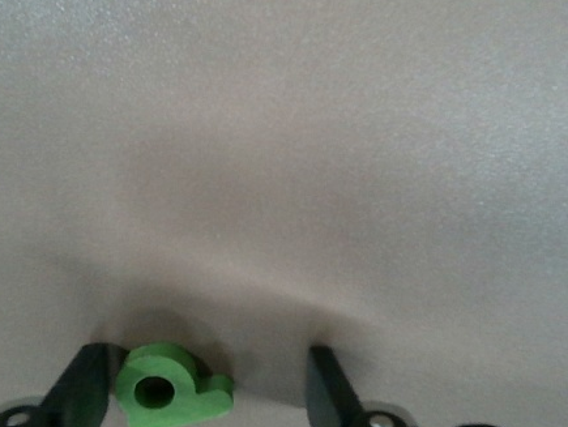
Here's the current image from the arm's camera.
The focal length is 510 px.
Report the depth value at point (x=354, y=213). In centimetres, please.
14.2 cm
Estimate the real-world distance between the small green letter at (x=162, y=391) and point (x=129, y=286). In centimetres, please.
3.4 cm
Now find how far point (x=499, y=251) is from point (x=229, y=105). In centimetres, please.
8.5 cm
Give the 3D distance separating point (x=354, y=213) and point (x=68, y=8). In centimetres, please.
9.4 cm
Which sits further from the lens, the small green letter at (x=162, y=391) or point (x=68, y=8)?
the small green letter at (x=162, y=391)
